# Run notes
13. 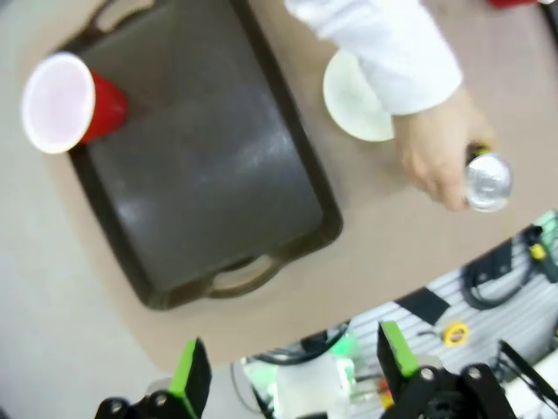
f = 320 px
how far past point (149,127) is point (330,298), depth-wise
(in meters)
0.06 m
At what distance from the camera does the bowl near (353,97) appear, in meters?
0.32 m
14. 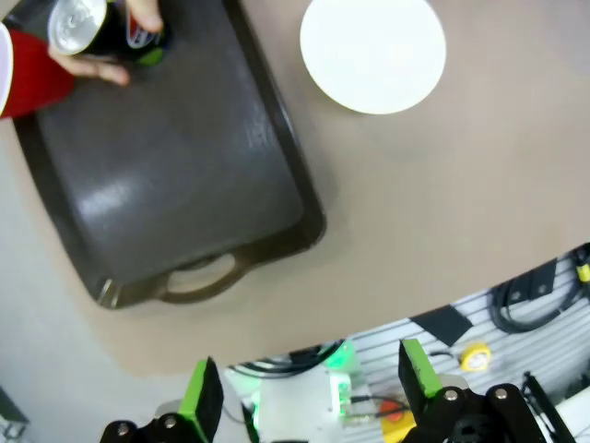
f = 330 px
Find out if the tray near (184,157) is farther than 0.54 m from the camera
nope
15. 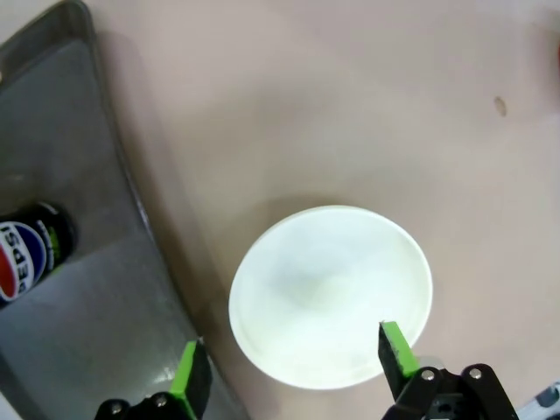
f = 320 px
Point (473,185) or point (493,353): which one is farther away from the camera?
point (493,353)
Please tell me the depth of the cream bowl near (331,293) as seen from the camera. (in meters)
0.19 m
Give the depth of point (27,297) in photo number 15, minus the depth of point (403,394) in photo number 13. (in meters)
0.13 m
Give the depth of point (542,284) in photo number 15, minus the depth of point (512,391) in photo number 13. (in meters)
-0.38 m
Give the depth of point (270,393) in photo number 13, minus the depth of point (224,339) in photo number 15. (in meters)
0.39 m
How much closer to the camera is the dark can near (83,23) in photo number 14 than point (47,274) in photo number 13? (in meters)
0.37 m
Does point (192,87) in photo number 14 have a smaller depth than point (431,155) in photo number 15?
nope
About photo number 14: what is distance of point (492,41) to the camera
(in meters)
0.25 m
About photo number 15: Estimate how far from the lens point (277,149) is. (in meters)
0.19 m
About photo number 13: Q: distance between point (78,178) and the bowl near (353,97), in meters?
0.35 m
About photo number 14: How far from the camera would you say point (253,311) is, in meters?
0.36 m
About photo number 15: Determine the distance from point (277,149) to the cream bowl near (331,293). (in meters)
0.09 m
